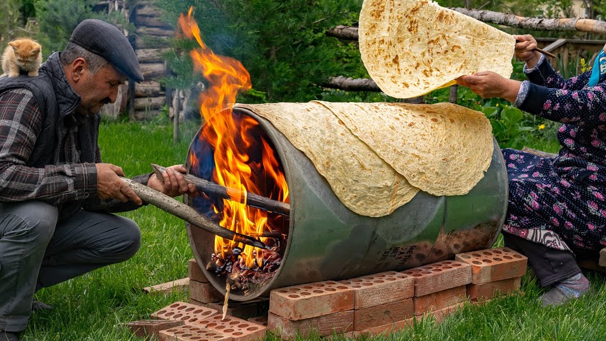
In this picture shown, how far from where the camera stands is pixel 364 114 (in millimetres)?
3459

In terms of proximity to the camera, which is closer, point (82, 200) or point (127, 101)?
point (82, 200)

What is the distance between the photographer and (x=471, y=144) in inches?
147

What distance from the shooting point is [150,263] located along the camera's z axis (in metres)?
4.41

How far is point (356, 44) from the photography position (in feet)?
29.7

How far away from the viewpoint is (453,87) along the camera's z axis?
6.25m

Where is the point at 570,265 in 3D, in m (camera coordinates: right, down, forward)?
(1.48, 0.52, 3.87)

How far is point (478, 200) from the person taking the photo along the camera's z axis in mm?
3708

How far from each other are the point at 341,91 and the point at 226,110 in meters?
5.12

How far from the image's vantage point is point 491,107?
24.1ft

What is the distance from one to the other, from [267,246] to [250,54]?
108 inches

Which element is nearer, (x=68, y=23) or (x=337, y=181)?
(x=337, y=181)

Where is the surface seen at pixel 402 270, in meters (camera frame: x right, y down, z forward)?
(0.51, 0.51, 3.60)

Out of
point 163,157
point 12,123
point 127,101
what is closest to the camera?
point 12,123

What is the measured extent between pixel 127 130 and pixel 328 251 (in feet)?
23.9

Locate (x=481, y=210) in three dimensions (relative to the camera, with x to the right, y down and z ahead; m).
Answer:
(0.95, 0.22, 3.74)

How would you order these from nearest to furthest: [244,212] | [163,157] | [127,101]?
1. [244,212]
2. [163,157]
3. [127,101]

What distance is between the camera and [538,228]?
390cm

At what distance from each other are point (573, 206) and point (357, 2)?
3003 millimetres

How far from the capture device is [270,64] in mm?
5989

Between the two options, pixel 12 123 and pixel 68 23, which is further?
pixel 68 23

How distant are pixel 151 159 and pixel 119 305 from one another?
3771 millimetres

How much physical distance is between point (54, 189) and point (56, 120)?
34 cm
